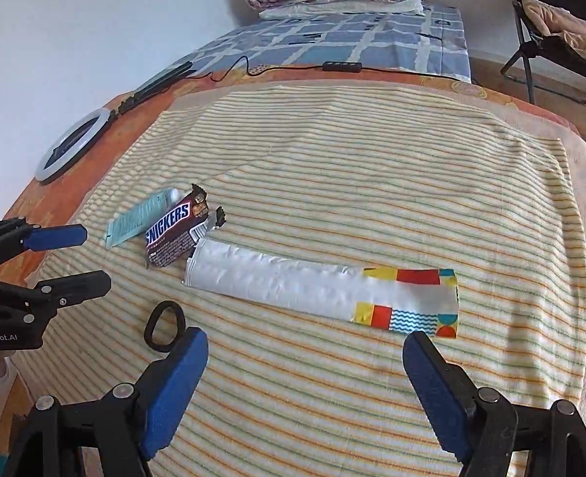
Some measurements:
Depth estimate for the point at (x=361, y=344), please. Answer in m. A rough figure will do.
0.18 m
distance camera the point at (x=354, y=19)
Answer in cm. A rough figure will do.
83 cm
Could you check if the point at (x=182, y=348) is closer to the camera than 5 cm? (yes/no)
No
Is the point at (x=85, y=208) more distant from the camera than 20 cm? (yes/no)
Yes
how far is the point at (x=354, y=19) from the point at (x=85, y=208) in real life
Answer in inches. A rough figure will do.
39 in
